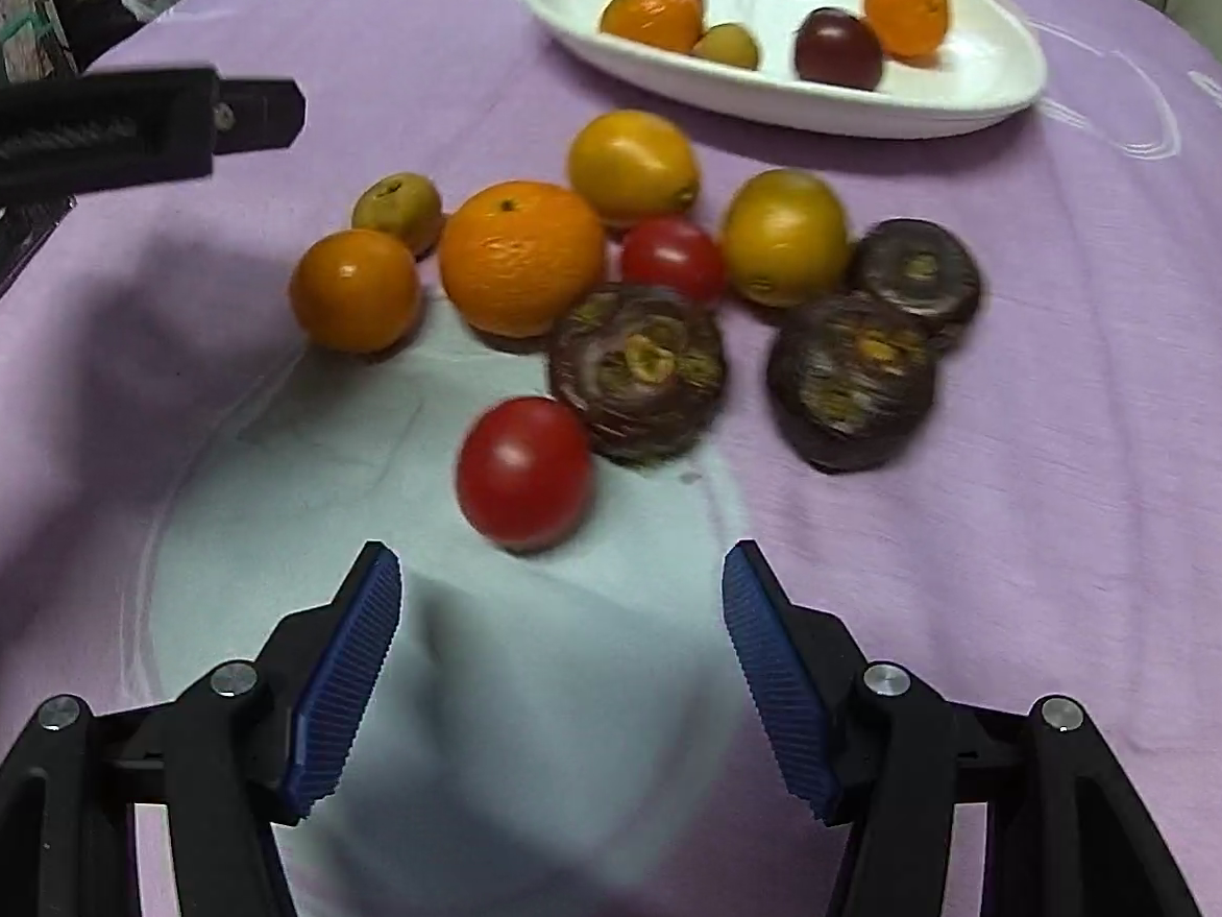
- the red cherry tomato @ x=522, y=471 width, estimated: 3.0 centimeters
- the red cherry tomato @ x=522, y=471 camera range: 12.7 centimeters
